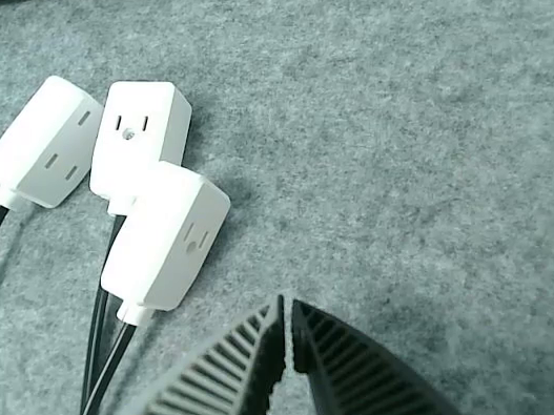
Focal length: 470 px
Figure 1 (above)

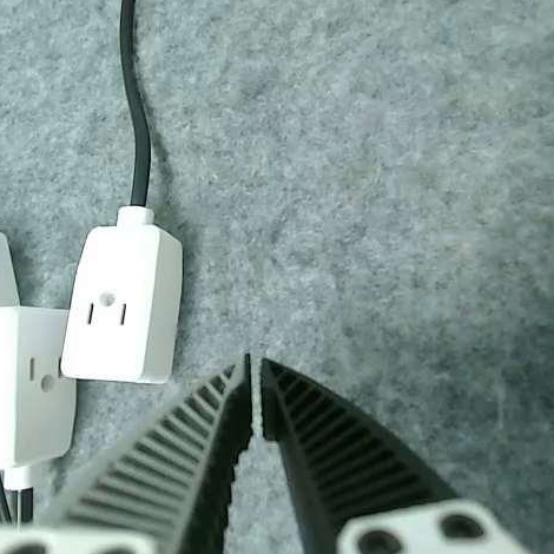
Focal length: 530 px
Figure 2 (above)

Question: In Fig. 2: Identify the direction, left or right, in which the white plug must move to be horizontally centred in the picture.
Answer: Right

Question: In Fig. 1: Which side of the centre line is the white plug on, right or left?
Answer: Left

